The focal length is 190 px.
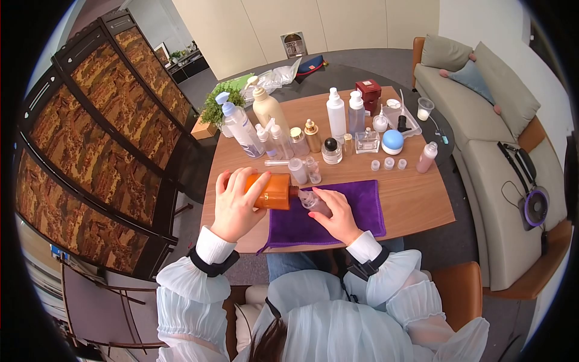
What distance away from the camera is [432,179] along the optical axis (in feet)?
1.351

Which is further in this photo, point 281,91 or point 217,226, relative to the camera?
point 281,91

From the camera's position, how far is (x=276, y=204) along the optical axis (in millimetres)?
323

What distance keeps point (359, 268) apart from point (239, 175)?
32.9 cm

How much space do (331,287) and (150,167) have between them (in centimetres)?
151.4

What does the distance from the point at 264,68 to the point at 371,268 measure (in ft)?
8.020

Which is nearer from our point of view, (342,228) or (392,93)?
(342,228)

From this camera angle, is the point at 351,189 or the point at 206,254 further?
the point at 351,189

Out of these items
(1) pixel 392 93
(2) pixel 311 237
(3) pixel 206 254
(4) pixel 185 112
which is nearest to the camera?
(3) pixel 206 254

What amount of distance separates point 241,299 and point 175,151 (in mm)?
1460

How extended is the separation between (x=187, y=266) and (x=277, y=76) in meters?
0.880

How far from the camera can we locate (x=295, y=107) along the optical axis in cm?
66.1

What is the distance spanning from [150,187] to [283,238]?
4.028 ft

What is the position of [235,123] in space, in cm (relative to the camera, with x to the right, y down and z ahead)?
(-16.9, -14.9, 47.2)

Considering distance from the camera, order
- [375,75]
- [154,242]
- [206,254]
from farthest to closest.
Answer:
1. [154,242]
2. [375,75]
3. [206,254]

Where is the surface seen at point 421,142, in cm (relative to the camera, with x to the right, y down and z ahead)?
(38.8, -11.2, 47.4)

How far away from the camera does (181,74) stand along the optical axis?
9.362ft

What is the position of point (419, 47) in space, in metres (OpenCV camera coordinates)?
(0.906, -0.969, 0.873)

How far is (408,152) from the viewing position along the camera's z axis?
1.530 ft

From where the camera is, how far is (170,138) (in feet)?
4.280

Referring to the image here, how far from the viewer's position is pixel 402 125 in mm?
479

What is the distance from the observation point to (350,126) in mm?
510

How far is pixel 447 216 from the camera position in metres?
0.352
